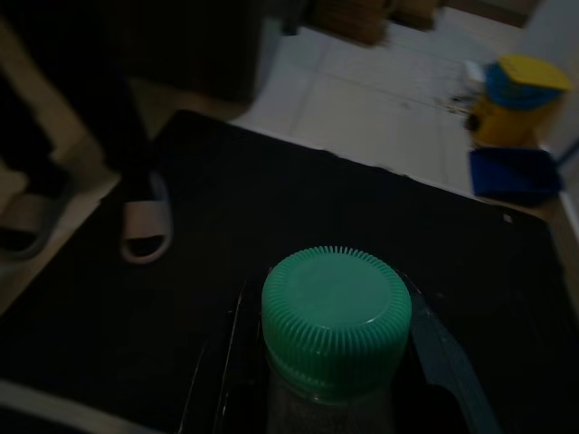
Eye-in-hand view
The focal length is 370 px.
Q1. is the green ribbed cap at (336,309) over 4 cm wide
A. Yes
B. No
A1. B

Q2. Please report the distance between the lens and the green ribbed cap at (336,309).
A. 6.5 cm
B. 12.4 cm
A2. A

